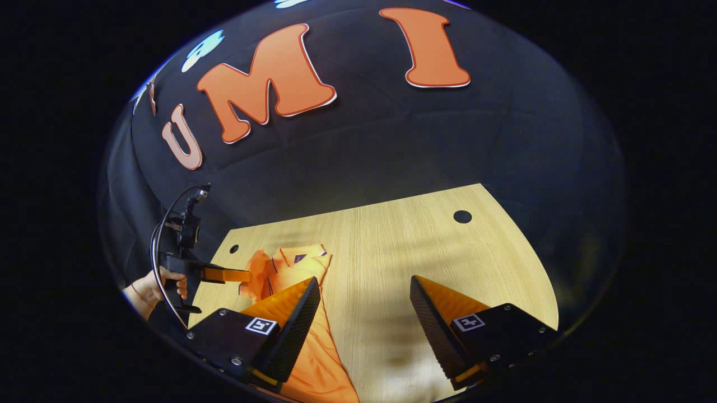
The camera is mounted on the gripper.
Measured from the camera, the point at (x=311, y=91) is 30.5 cm away.
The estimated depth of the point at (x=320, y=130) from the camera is 38.7 cm.
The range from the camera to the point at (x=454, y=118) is 34.3 cm.
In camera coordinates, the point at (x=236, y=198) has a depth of 56.3 cm.
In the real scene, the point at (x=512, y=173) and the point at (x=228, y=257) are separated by 110.4 cm, point to point.
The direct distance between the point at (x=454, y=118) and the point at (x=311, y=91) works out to 33.6 cm.
